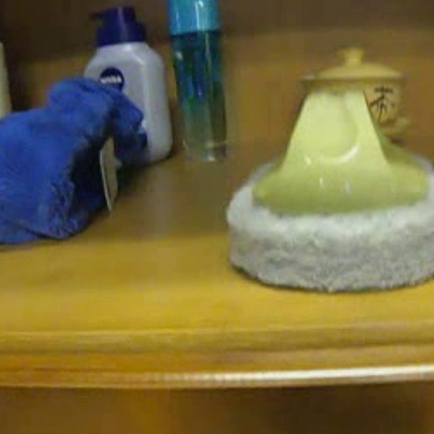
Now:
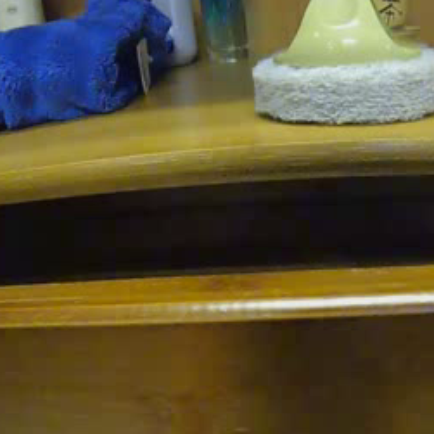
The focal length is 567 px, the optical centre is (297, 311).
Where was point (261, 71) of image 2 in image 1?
[238, 215]
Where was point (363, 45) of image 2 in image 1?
[362, 186]
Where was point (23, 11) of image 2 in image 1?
out of view
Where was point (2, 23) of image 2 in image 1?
out of view
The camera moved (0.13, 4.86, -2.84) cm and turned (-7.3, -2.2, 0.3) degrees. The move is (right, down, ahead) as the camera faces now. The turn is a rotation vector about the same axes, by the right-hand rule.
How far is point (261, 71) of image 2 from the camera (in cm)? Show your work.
In image 1: (238, 215)
Lens distortion: too large to triangulate
Depth by eye ≈ 19.9 cm
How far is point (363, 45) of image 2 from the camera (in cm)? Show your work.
In image 1: (362, 186)
Lens distortion: too large to triangulate
Depth by eye ≈ 18.4 cm
